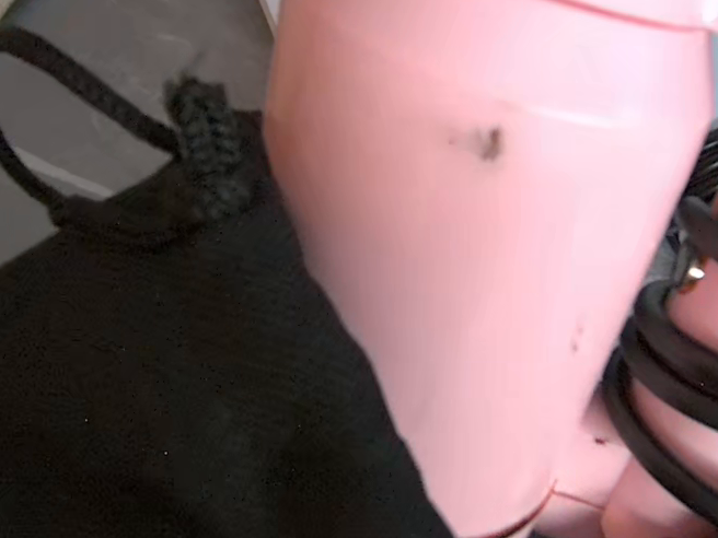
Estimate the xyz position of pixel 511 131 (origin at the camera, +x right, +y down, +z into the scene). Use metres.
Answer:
(0.020, -0.017, 0.095)

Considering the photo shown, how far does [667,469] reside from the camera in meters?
0.140

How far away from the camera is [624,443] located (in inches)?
5.87

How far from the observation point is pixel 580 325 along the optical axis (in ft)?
0.393

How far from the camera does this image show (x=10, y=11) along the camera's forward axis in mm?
251

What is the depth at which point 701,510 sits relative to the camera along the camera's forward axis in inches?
5.47

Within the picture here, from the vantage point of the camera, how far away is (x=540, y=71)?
92mm

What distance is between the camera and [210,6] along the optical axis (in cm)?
25.6

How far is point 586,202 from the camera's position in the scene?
0.102 meters

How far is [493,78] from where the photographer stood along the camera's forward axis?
0.303ft
